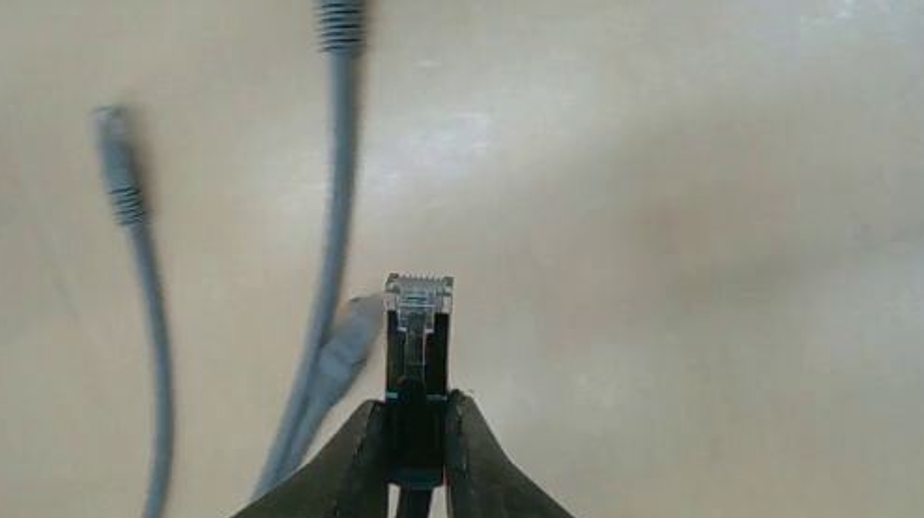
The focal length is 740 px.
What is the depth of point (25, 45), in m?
0.293
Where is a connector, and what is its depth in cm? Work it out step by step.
Position in the image: (118, 165)
Edge pixels: (108, 106), (129, 224)
Size in the image = √((129 − 108)² + (224 − 106)²) = 120 px
Actual size ≈ 4.6 cm
Distance from the camera = focal length × actual size ÷ size in the image = 740 × 4.6 ÷ 120 = 28.4 cm
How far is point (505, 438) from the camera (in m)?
0.255
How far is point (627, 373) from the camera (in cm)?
23.3
